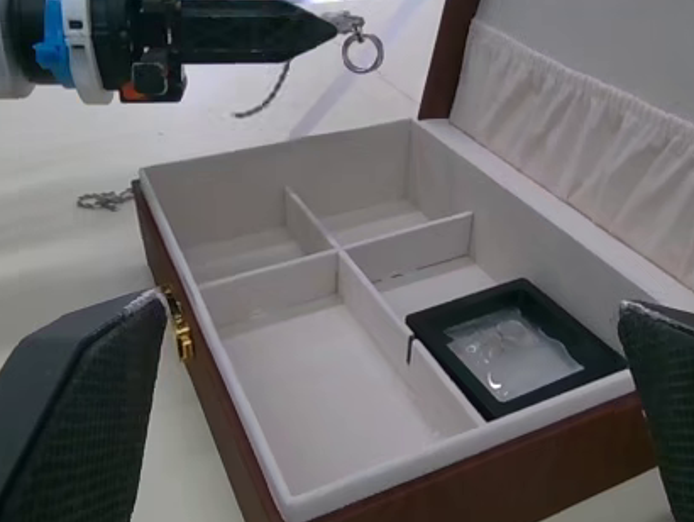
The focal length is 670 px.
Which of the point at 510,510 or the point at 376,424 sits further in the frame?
the point at 376,424

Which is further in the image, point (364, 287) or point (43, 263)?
point (43, 263)

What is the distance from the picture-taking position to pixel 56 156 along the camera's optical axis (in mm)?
474

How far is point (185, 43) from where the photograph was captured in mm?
295

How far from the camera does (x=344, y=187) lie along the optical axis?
386 mm

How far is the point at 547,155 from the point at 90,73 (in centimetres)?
21.7

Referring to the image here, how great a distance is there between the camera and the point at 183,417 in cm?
27.4

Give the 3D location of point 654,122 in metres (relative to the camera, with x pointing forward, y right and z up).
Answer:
(0.271, 0.126, 0.056)

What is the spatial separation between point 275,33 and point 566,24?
0.452ft

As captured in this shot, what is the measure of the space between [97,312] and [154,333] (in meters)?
0.013

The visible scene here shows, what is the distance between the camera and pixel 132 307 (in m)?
0.091

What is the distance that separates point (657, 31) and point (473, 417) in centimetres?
17.4

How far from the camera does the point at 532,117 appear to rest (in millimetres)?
335

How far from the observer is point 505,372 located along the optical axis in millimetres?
274

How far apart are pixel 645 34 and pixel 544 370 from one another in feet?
0.478

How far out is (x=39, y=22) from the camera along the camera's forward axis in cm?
28.9

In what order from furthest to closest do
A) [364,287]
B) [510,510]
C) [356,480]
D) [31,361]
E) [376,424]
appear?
[364,287] → [376,424] → [510,510] → [356,480] → [31,361]

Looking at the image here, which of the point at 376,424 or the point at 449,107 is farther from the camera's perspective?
the point at 449,107

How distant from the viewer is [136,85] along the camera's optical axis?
0.294 metres

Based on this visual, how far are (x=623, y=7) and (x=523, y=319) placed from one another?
0.467 feet

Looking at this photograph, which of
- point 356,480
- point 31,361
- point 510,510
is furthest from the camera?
point 510,510

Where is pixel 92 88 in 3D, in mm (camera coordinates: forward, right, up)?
(296, -115, 77)

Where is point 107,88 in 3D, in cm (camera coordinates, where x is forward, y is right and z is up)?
(29.8, -10.9, 7.8)
